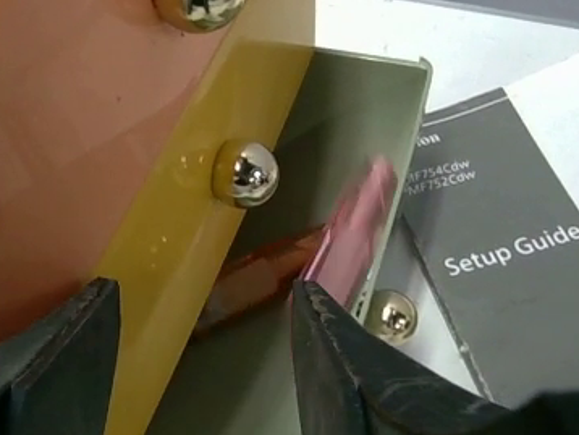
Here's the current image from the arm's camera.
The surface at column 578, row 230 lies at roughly thirty-three centimetres from the camera.
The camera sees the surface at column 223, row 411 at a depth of twenty-six centimetres.
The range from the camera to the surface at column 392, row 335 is twenty-five centimetres.
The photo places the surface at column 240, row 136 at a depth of twenty-one centimetres.
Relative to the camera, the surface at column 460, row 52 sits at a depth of forty-two centimetres.
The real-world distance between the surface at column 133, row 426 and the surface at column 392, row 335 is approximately eleven centimetres.
